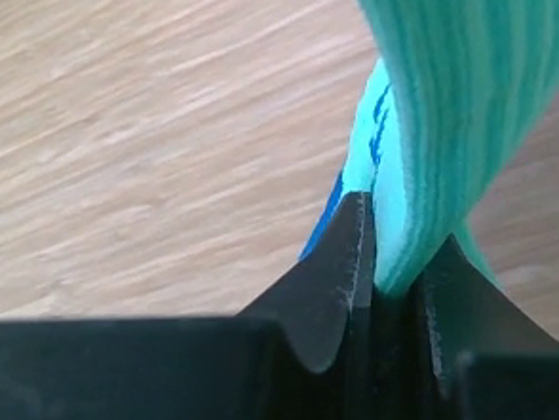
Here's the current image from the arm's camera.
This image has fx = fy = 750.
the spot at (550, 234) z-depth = 20 cm.
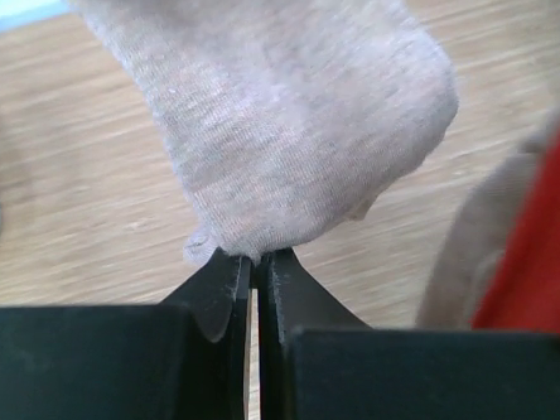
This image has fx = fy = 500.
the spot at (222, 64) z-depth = 11 cm.
